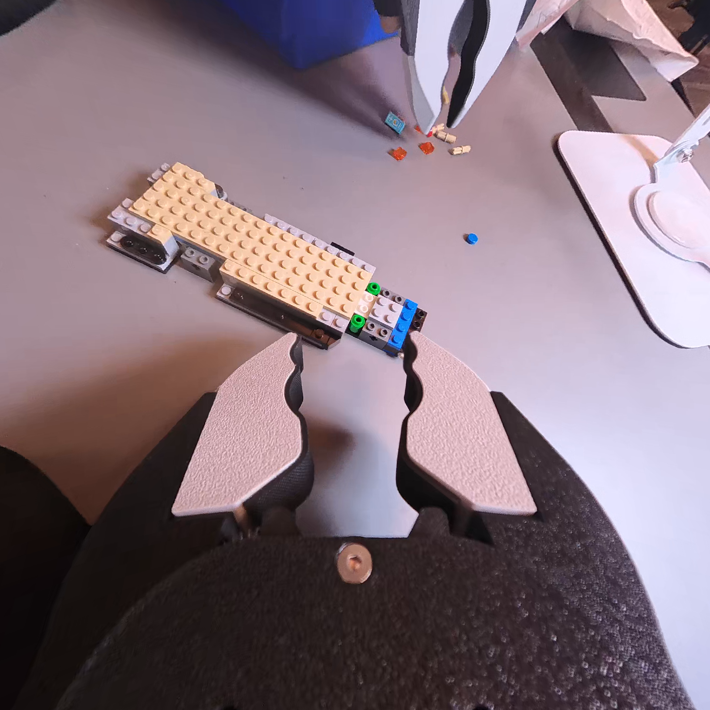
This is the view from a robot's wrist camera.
From this vantage point, how far off is the blue strip at (x=403, y=323)? Reply in plain English.
=> From where the picture was taken, the blue strip at (x=403, y=323) is about 17.4 centimeters away.
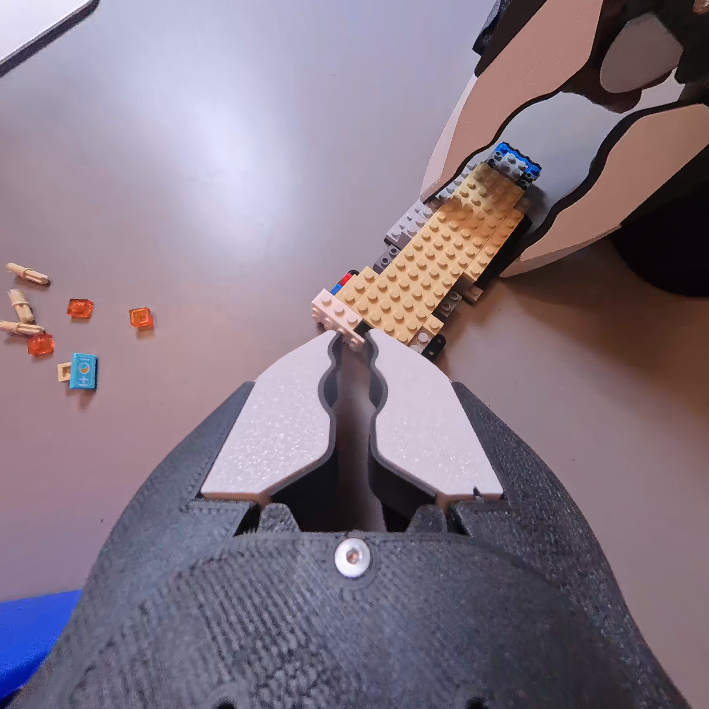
From this vantage point, how far off is the small blue tile at (x=84, y=371)? Reply in plain English.
=> From where the picture was taken, the small blue tile at (x=84, y=371) is about 13.4 centimeters away.
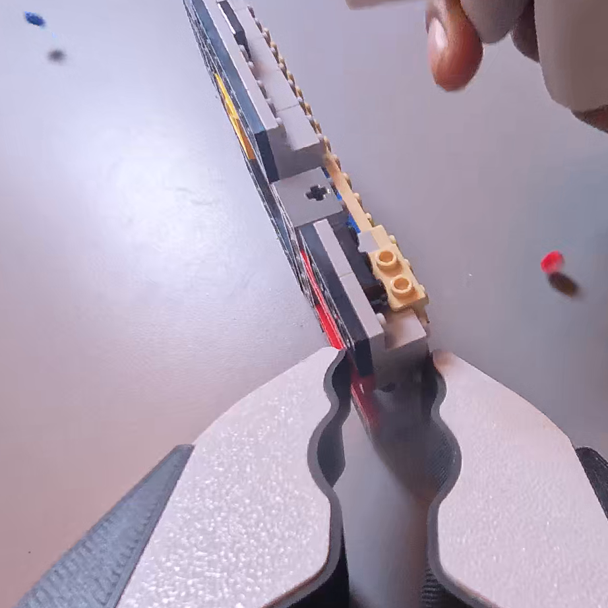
From this vantage point, how far off is the long grey-and-black brick-built model at (x=296, y=166)? Reply in plain English.
=> From where the picture was taken, the long grey-and-black brick-built model at (x=296, y=166) is about 15.0 centimeters away.
